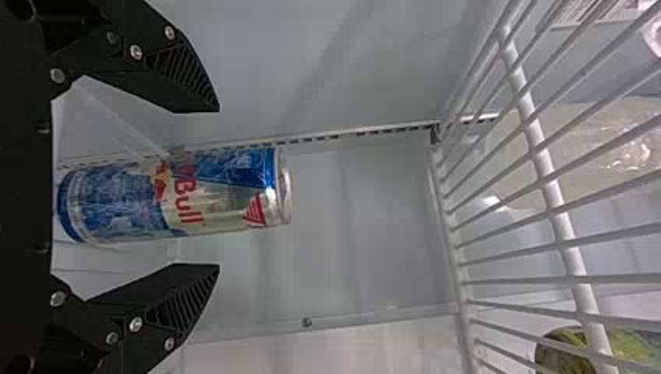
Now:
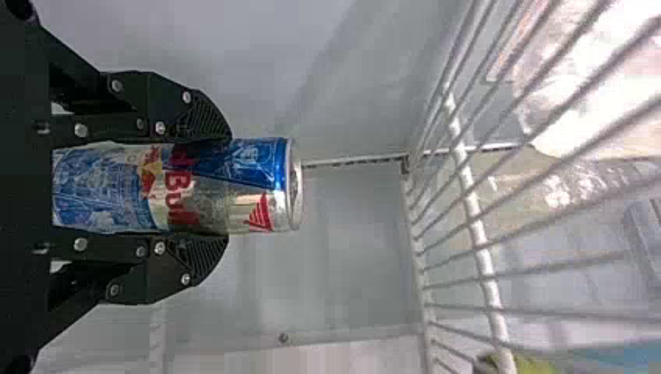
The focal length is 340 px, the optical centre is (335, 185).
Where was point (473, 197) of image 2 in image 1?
[545, 153]
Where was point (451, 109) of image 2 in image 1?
[513, 58]
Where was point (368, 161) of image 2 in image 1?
[394, 130]
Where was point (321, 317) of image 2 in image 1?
[347, 299]
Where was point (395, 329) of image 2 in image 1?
[426, 310]
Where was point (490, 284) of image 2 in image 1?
[573, 250]
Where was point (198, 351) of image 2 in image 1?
[215, 339]
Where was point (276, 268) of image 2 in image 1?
[296, 249]
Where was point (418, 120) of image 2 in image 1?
[456, 80]
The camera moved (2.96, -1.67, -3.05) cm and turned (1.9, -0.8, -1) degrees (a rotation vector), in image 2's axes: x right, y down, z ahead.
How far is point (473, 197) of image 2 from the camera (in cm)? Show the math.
In image 1: (545, 153)
Lens distortion: small
Without the rotation = (545, 153) rotated by (-1.9, 0.8, 1) degrees = (552, 168)
Disparity in x = 552 - 473 = 79 px
Pixels from centre = 552 - 335 = 217 px
Depth = (focal length * move right - pixels from centre * move ahead) / disparity = (340 * 2.96 - 217 * (-3.05)) / 79 = (1006.4 - (-661.85)) / 79 = 1668.25 / 79 = 21.1 cm
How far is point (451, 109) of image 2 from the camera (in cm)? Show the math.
In image 1: (513, 58)
Lens distortion: small
Without the rotation = (513, 58) rotated by (-1.9, 0.8, 1) degrees = (519, 73)
Disparity in x = 519 - 451 = 68 px
Pixels from centre = 519 - 335 = 184 px
Depth = (focal length * move right - pixels from centre * move ahead) / disparity = (340 * 2.96 - 184 * (-3.05)) / 68 = (1006.4 - (-561.2)) / 68 = 1567.6 / 68 = 23.1 cm
